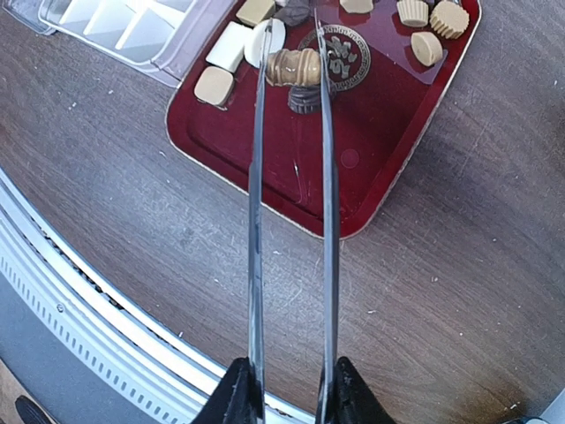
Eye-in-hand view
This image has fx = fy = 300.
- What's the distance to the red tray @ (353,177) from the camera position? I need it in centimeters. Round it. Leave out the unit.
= 21
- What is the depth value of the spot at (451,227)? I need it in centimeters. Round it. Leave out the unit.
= 21
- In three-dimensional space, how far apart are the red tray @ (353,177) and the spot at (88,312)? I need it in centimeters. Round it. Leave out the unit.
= 29
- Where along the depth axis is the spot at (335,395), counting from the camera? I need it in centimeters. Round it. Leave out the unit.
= 8
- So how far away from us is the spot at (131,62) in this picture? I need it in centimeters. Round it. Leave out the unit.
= 16
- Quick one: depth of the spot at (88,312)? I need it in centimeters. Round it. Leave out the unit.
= 25
